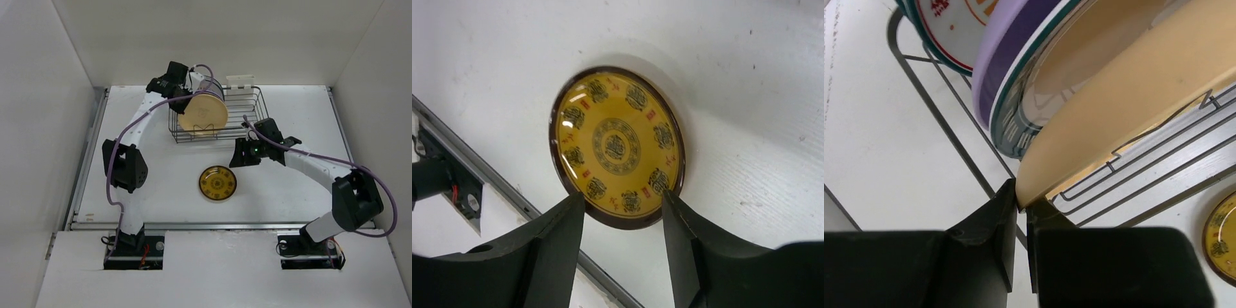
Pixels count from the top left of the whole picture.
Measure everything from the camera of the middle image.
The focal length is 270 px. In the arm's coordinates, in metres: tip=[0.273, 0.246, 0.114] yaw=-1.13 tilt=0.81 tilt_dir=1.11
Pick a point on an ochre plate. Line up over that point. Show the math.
Ochre plate: at (618, 146)
Going straight down, the gripper lands at: (682, 160)
Offset right in the image ≈ -0.066 m
Offset up in the image ≈ 0.005 m
Image right, in the arm's axes = (cos(yaw), sin(yaw)) = (cos(-1.13), sin(-1.13)) = (0.427, -0.904)
Image up, in the arm's axes = (-sin(yaw), cos(yaw)) = (0.904, 0.427)
Move = offset right × image right + offset up × image up = -0.066 × (0.427, -0.904) + 0.005 × (0.904, 0.427) = (-0.024, 0.062) m
New position = tip + move = (0.273, 0.246) + (-0.024, 0.062) = (0.249, 0.308) m
Length of the move = √((-0.024)² + 0.062²) = 0.066 m
Already lined up (within 0.02 m)? 0.066 ≥ 0.02, so no
